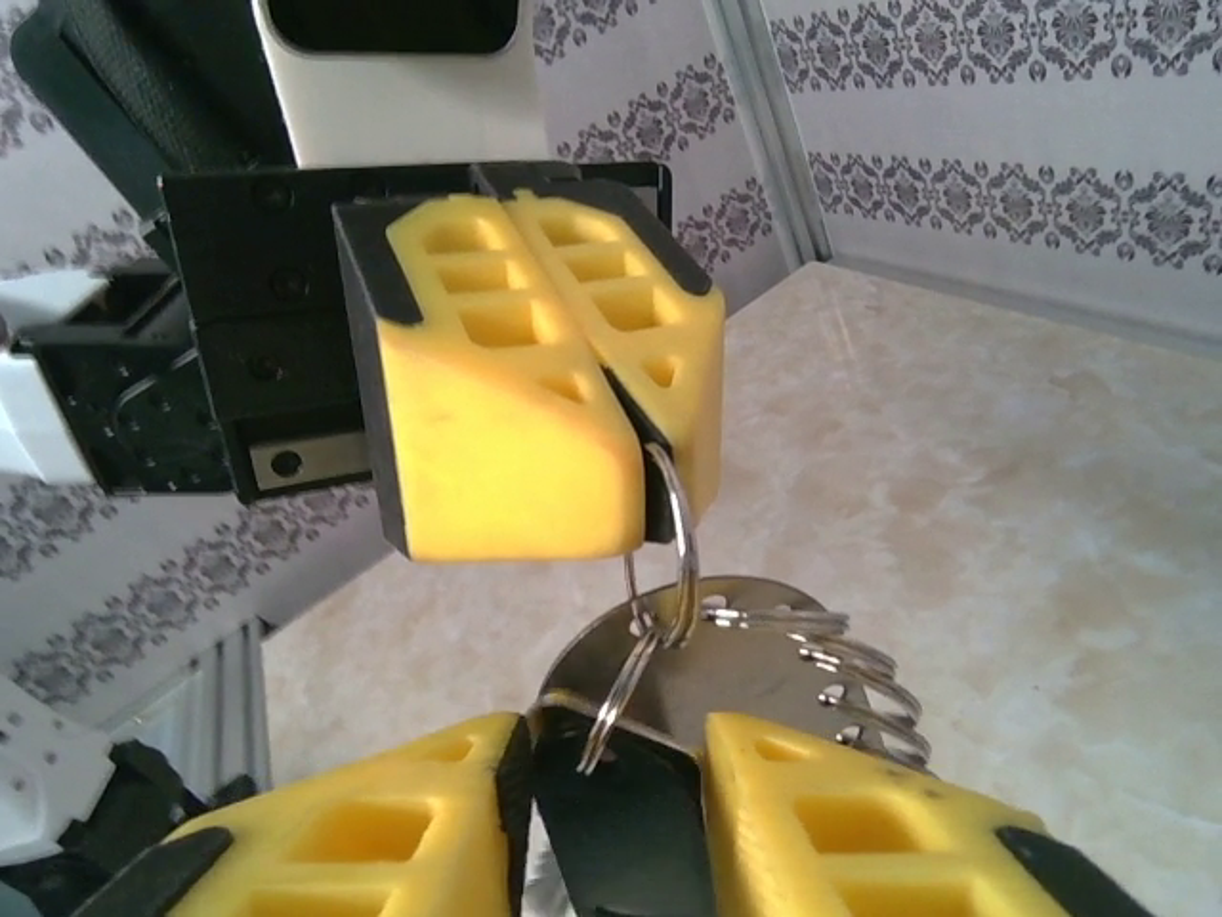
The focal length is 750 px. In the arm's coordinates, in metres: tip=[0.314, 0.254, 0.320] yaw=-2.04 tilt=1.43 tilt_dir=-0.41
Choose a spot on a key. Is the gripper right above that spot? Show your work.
Key: at (611, 841)
Where the gripper would land: (627, 765)
Error right in the image ≈ -0.008 m
Error up in the image ≈ -0.003 m
Image right, in the arm's axes = (cos(yaw), sin(yaw)) = (cos(-2.04), sin(-2.04)) = (-0.452, -0.892)
Image up, in the arm's axes = (-sin(yaw), cos(yaw)) = (0.892, -0.452)
Move = error right × image right + error up × image up = -0.008 × (-0.452, -0.892) + (-0.003) × (0.892, -0.452) = (0.001, 0.008) m
New position = tip + move = (0.314, 0.254) + (0.001, 0.008) = (0.315, 0.262) m
Distance to move = √(0.001² + 0.008²) = 0.008 m
Lined up (within 0.02 m)? 0.008 < 0.02, so yes
